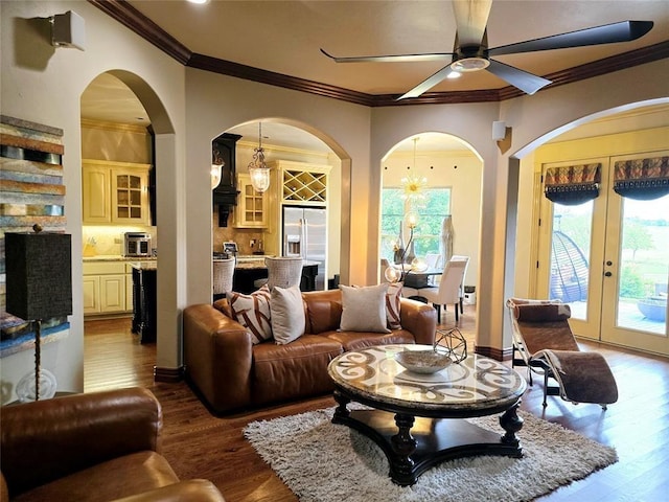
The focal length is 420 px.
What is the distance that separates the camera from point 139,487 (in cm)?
156

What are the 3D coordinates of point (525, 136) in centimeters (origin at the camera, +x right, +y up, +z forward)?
(206, 123, 457)

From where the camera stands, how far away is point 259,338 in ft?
12.2

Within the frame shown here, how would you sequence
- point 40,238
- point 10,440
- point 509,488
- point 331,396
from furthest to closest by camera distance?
1. point 331,396
2. point 509,488
3. point 40,238
4. point 10,440

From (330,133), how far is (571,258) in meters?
3.95

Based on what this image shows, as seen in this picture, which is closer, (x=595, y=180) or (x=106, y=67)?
(x=106, y=67)

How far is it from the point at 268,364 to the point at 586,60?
3.89 metres

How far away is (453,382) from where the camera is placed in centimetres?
268

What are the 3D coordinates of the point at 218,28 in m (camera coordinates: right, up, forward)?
(-0.91, 1.75, 3.34)

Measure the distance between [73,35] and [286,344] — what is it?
258cm

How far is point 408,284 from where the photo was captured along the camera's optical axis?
22.2 ft

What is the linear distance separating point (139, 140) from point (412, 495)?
259 inches

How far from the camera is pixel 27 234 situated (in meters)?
1.92

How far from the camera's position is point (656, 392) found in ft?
13.0

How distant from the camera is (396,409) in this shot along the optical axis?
94.4 inches

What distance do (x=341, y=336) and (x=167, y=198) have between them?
2.01 meters

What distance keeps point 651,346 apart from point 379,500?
15.6 ft

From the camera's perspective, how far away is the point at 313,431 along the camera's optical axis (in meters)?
3.01

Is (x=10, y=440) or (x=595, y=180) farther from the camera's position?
(x=595, y=180)

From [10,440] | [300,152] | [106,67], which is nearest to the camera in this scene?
[10,440]

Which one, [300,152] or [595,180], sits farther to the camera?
[300,152]

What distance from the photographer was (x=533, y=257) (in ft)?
21.2

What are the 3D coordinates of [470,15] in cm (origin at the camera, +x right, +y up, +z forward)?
(69, 119, 214)
